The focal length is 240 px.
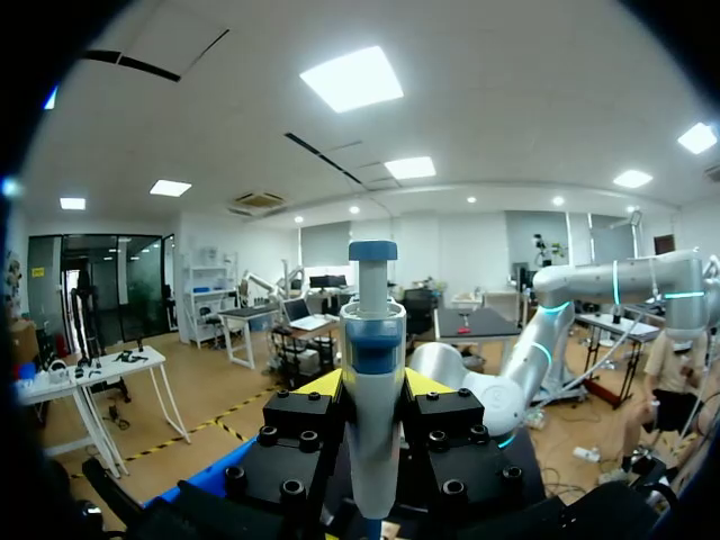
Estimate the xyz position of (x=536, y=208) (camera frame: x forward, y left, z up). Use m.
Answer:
(4.159, -3.599, 1.597)

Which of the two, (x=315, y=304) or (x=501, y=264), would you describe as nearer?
(x=501, y=264)

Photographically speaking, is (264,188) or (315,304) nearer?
(264,188)

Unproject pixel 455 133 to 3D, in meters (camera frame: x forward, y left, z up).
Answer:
(1.981, -0.845, 1.505)

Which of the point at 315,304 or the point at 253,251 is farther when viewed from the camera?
the point at 315,304

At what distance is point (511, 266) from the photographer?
466.5 centimetres

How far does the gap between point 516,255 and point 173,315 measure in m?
8.056

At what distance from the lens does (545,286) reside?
18.65 inches

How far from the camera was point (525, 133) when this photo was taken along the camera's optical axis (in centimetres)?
170.5

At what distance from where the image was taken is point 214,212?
3.929 meters

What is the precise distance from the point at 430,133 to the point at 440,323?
189.3 cm

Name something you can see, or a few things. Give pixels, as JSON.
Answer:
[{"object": "pipette", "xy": [374, 333]}]

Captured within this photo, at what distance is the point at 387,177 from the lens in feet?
10.818

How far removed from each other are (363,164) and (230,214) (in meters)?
3.342

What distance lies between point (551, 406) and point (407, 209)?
4438 mm

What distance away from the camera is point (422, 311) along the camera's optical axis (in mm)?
3293

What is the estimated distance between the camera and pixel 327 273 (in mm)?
6095

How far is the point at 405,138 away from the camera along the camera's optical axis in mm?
2178
